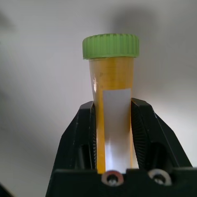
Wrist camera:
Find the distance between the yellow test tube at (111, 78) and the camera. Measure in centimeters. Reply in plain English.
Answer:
The camera is separated from the yellow test tube at (111, 78) by 8.5 cm.
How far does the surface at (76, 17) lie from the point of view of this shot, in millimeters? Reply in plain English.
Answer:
The z-distance from the camera to the surface at (76, 17) is 128 mm.
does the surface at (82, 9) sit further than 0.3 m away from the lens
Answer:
no
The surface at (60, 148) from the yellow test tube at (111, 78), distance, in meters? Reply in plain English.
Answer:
From the surface at (60, 148) to the yellow test tube at (111, 78) it is 0.042 m.
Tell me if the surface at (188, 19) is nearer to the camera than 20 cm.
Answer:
yes
